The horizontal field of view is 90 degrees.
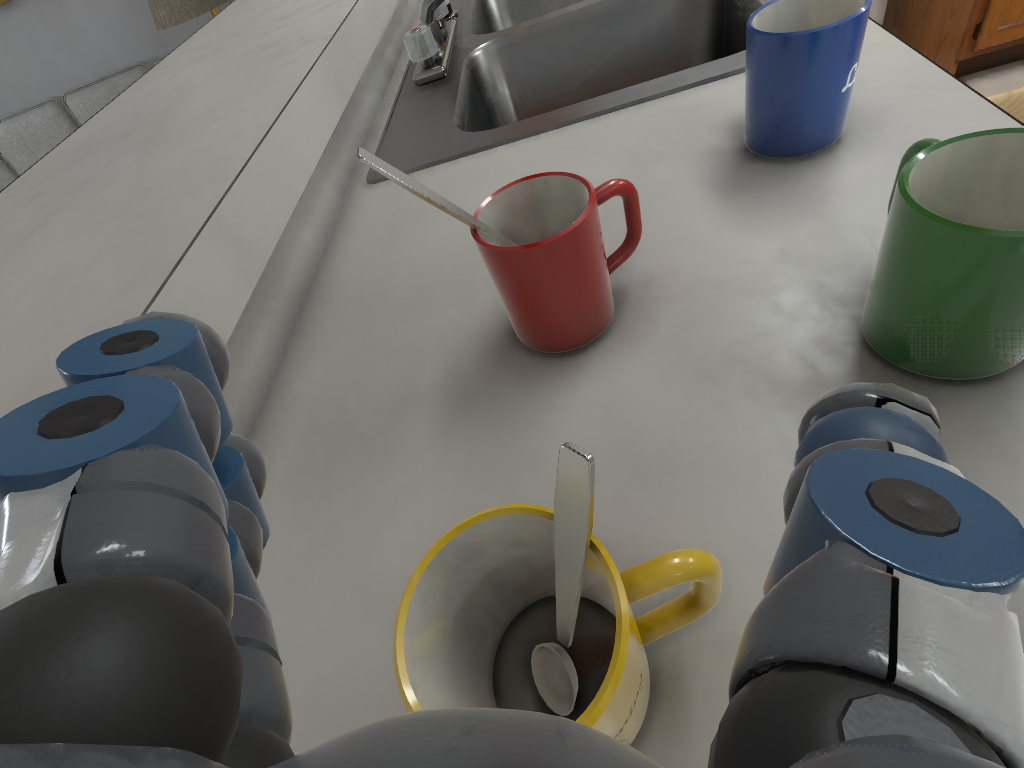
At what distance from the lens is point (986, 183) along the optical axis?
25.5cm

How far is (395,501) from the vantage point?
326 millimetres

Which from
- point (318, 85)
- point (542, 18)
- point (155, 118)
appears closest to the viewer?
point (318, 85)

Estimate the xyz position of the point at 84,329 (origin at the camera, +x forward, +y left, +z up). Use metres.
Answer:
(0.313, 0.262, 0.033)

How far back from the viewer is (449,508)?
311mm

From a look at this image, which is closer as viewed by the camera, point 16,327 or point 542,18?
point 16,327

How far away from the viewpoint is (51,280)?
383 mm

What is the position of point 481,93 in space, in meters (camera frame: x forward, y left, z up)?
(0.859, 0.051, 0.489)

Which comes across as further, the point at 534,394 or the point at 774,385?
the point at 534,394

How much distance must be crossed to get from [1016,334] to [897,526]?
25.2cm

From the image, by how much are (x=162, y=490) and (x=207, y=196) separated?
16.55 inches

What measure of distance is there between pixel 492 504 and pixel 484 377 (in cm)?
10.2

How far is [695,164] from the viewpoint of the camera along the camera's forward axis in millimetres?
459

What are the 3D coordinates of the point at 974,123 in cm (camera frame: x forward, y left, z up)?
(38.6, -35.0, 19.7)

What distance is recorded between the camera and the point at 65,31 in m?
2.391

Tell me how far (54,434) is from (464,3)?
1.252 m

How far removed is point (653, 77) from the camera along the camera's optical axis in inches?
34.50

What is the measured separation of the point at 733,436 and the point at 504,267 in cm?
16.4

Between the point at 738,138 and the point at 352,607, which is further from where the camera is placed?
the point at 738,138

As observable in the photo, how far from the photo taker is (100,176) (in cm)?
53.0

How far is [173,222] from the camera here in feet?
1.258

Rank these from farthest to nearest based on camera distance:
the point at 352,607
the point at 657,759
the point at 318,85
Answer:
the point at 318,85
the point at 352,607
the point at 657,759

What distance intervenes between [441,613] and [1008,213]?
1.099 ft
